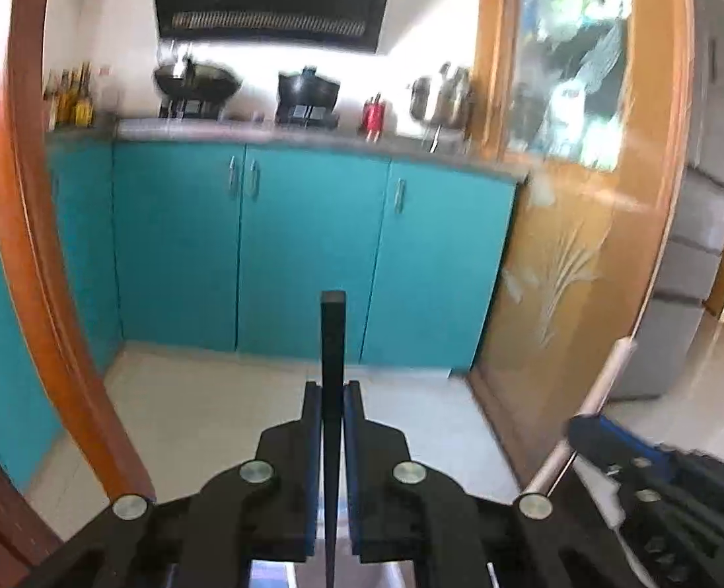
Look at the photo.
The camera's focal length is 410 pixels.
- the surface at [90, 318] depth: 38.8 in.
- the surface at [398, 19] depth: 54.5 in.
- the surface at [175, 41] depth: 50.0 in.
